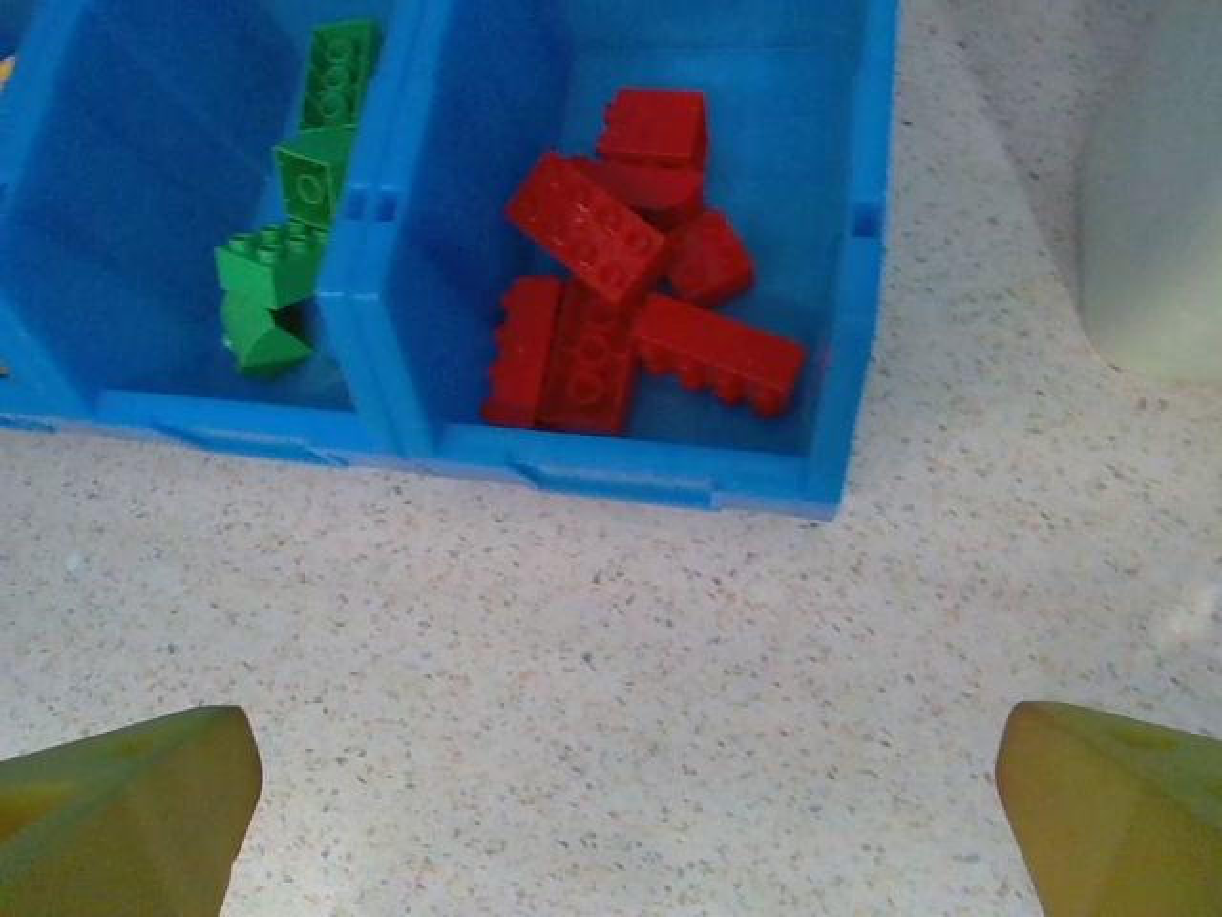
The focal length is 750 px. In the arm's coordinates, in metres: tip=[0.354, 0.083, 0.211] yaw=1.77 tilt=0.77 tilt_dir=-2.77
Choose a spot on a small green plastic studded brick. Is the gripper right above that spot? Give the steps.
Small green plastic studded brick: pixel (346, 46)
Going straight down, the gripper lands at: (713, 710)
Gap right in the image ≈ -0.162 m
Gap up in the image ≈ 0.311 m
Image right, in the arm's axes = (cos(yaw), sin(yaw)) = (cos(1.77), sin(1.77)) = (-0.198, 0.980)
Image up, in the arm's axes = (-sin(yaw), cos(yaw)) = (-0.980, -0.198)
Move = gap right × image right + gap up × image up = -0.162 × (-0.198, 0.980) + 0.311 × (-0.980, -0.198) = (-0.273, -0.220) m
Target = tip + move = (0.354, 0.083) + (-0.273, -0.220) = (0.081, -0.137) m
Distance to move = √((-0.273)² + (-0.220)²) = 0.351 m
Lined up (within 0.02 m)? 0.351 ≥ 0.02, so no
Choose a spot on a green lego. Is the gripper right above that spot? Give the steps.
Green lego: pixel (312, 161)
Going straight down, the gripper lands at: (713, 710)
Gap right in the image ≈ -0.157 m
Gap up in the image ≈ 0.227 m
Image right, in the arm's axes = (cos(yaw), sin(yaw)) = (cos(1.77), sin(1.77)) = (-0.198, 0.980)
Image up, in the arm's axes = (-sin(yaw), cos(yaw)) = (-0.980, -0.198)
Move = gap right × image right + gap up × image up = -0.157 × (-0.198, 0.980) + 0.227 × (-0.980, -0.198) = (-0.191, -0.199) m
Target = tip + move = (0.354, 0.083) + (-0.191, -0.199) = (0.163, -0.116) m
Distance to move = √((-0.191)² + (-0.199)²) = 0.276 m
Lined up (within 0.02 m)? 0.276 ≥ 0.02, so no
